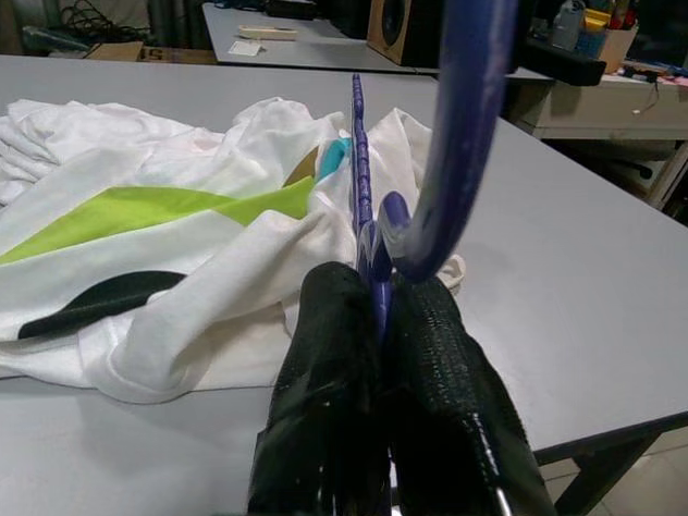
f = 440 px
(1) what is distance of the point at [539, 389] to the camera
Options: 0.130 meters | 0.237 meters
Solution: 0.237 meters
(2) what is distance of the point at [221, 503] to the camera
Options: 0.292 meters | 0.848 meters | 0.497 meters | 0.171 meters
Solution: 0.171 meters
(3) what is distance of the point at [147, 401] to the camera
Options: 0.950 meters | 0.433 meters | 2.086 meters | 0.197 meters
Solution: 0.197 meters
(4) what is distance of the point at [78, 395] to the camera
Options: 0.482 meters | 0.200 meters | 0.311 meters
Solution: 0.200 meters
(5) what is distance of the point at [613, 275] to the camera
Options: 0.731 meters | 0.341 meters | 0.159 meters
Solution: 0.341 meters
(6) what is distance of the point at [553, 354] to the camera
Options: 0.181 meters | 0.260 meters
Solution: 0.260 meters
